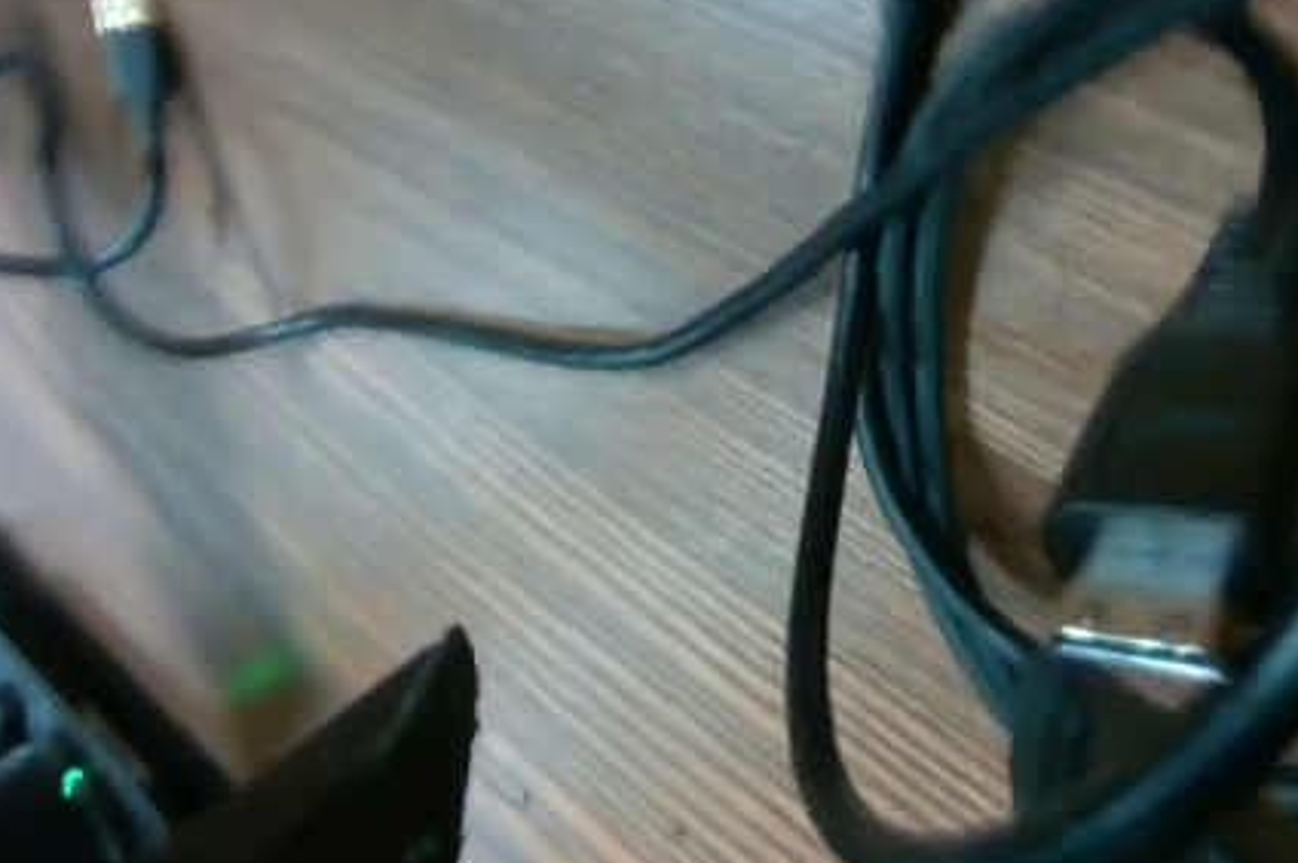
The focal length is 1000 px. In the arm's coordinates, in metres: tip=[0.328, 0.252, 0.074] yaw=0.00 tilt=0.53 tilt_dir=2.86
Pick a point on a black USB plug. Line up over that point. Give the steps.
Black USB plug: at (1180, 512)
Going straight down, the gripper lands at: (1015, 412)
Error right in the picture ≈ 0.030 m
Error up in the picture ≈ 0.005 m (as if seen from straight overhead; perspective puts the point's pixel below the landing spot)
Picture right, in the arm's axes = (cos(yaw), sin(yaw)) = (cos(0.00), sin(0.00)) = (1.000, 0.000)
Picture up, in the arm's axes = (-sin(yaw), cos(yaw)) = (0.000, 1.000)
Move = error right · picture right + error up · picture up = 0.030 · (1.000, 0.000) + 0.005 · (0.000, 1.000) = (0.030, 0.005) m
Target = tip + move = (0.328, 0.252) + (0.030, 0.005) = (0.358, 0.257) m
Length of the move = √(0.030² + 0.005²) = 0.030 m
Lined up before the move (within 0.02 m)? 0.030 ≥ 0.02, so no
